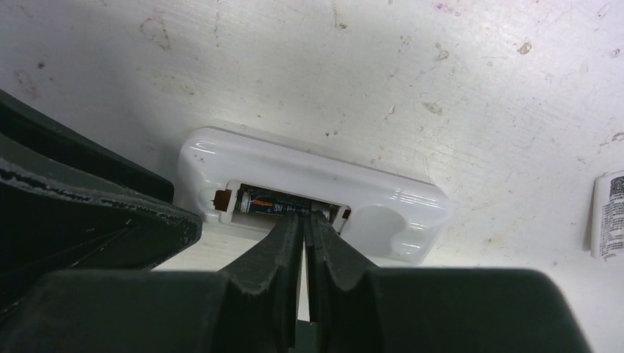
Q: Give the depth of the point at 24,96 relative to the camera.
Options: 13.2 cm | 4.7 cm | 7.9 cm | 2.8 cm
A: 13.2 cm
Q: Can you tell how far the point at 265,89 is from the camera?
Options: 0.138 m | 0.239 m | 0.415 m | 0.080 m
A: 0.138 m
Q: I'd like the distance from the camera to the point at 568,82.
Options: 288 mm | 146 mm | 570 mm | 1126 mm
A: 146 mm
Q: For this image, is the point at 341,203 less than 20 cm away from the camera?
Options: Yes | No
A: Yes
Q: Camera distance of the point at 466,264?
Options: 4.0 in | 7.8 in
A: 7.8 in
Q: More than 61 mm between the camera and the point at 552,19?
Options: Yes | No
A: Yes
